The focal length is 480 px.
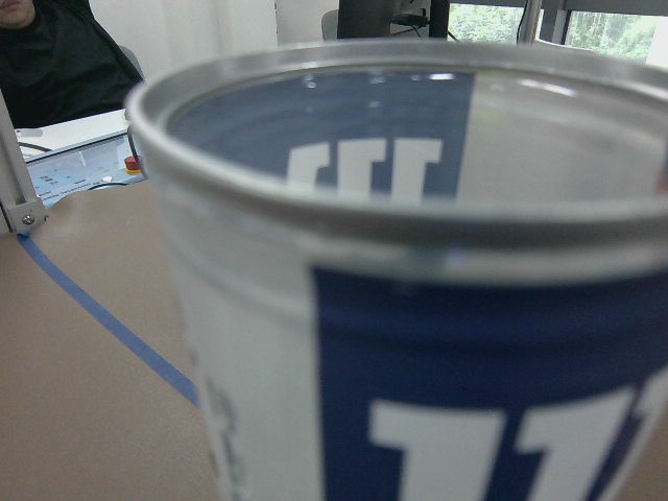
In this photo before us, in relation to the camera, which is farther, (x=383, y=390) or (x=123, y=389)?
(x=123, y=389)

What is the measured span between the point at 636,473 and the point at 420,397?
0.239m

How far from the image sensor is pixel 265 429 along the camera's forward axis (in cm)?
9.0

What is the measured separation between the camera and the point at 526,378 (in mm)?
77

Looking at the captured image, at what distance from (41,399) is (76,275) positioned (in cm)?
13.6

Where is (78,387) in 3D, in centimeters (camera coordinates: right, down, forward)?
(-15.6, 8.3, 29.5)

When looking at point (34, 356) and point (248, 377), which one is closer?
point (248, 377)

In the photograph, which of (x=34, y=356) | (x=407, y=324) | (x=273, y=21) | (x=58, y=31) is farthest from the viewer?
(x=273, y=21)

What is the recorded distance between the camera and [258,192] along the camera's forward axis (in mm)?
74

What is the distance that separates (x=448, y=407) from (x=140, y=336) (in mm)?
302

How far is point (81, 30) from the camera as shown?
1.339 metres

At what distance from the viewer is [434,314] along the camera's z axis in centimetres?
6.9

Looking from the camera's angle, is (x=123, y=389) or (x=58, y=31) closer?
(x=123, y=389)

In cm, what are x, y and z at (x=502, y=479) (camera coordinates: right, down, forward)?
(3.1, 4.2, 9.0)

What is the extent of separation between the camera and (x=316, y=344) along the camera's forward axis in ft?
0.246

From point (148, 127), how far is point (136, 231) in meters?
0.393

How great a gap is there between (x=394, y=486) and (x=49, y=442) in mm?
250

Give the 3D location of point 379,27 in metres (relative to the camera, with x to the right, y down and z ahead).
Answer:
(0.092, -0.455, 0.980)

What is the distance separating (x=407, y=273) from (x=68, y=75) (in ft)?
4.928

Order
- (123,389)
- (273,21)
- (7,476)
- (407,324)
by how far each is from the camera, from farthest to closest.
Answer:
(273,21) → (123,389) → (7,476) → (407,324)

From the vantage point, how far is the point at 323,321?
0.073 meters

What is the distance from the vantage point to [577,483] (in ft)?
0.380

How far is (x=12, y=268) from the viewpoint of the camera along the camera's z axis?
40.5cm
